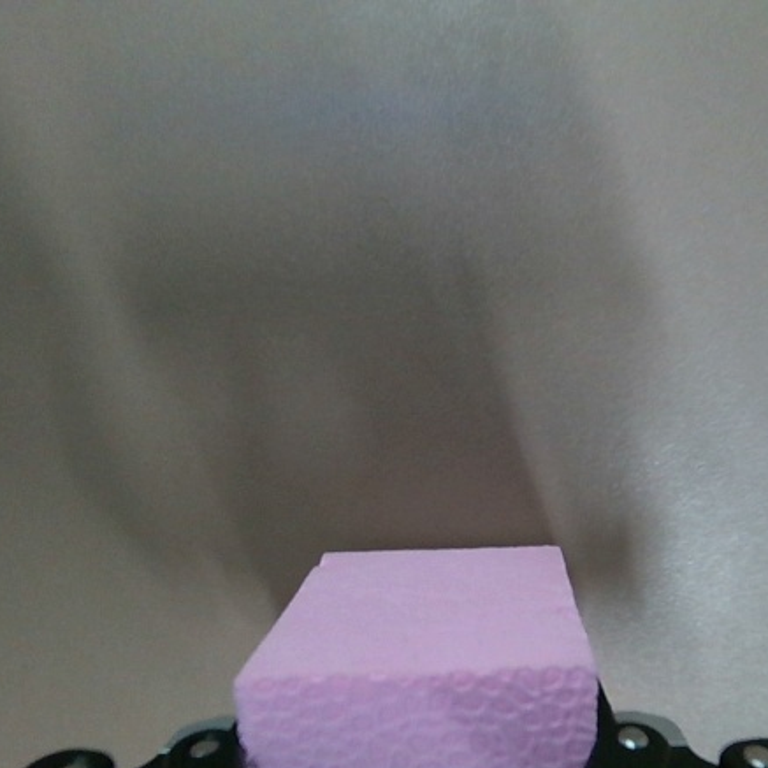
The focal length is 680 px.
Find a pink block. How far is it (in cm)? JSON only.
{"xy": [417, 695], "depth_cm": 10.7}
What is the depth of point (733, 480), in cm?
16.5
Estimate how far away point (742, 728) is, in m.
0.171
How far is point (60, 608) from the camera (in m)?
0.180
